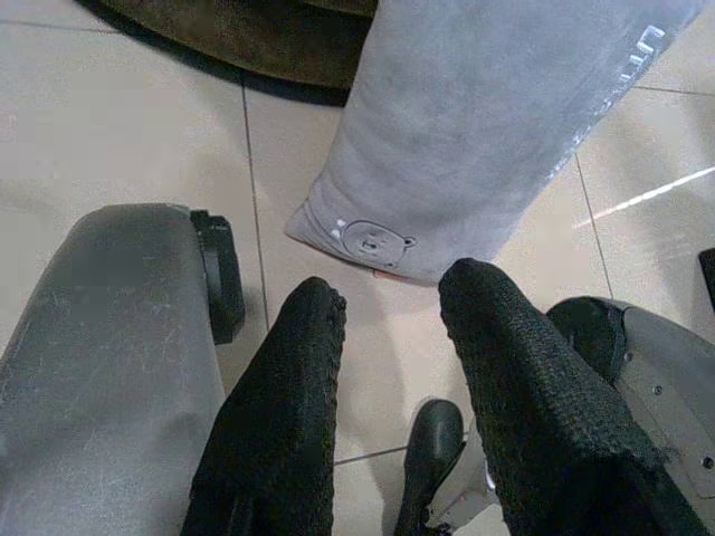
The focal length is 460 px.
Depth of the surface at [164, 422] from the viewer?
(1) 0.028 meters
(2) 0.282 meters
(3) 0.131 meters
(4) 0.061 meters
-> 3
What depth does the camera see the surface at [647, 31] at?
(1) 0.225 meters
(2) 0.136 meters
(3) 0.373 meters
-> 3
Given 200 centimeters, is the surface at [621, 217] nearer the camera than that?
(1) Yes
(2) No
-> 1
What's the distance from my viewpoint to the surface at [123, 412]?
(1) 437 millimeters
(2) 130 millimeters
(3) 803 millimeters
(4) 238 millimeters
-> 2
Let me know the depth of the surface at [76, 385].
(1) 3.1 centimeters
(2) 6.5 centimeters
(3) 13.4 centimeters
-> 3
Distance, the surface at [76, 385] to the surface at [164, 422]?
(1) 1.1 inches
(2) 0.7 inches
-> 1
